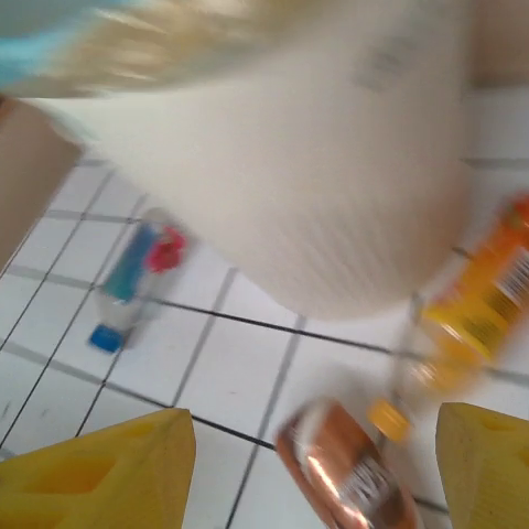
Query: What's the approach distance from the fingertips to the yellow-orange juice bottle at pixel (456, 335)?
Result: Looks like 6.6 inches.
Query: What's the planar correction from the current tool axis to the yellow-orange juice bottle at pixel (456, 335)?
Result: To center the yellow-orange juice bottle at pixel (456, 335) on the tool axis, the gripper moves 3.8 inches right and 3.6 inches down.
